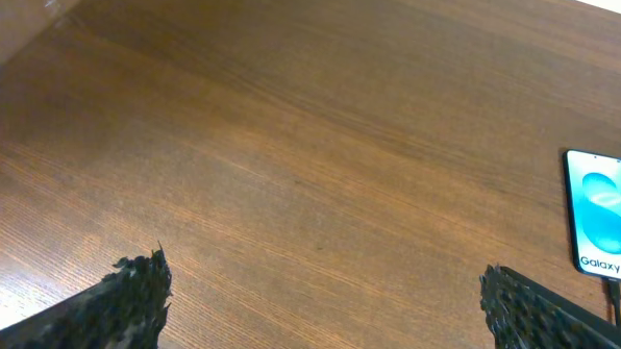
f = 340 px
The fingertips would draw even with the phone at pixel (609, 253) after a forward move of 22.6 cm.
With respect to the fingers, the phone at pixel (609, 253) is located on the right.
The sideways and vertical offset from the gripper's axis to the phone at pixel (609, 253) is 31.3 cm to the right and 18.8 cm down.
